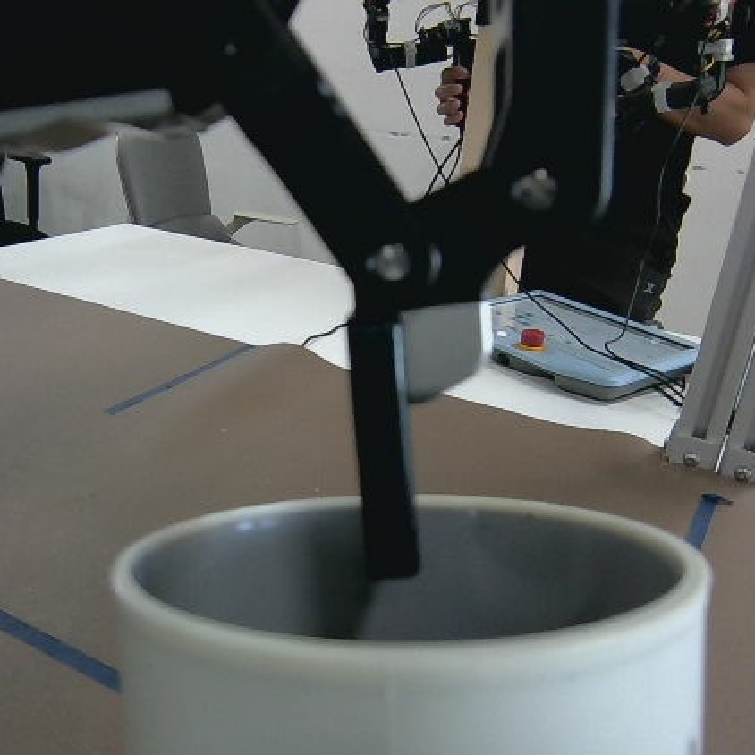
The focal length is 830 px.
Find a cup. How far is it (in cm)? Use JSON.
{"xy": [498, 705], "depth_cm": 9.4}
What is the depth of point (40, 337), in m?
0.76
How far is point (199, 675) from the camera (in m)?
0.10
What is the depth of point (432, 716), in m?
0.09
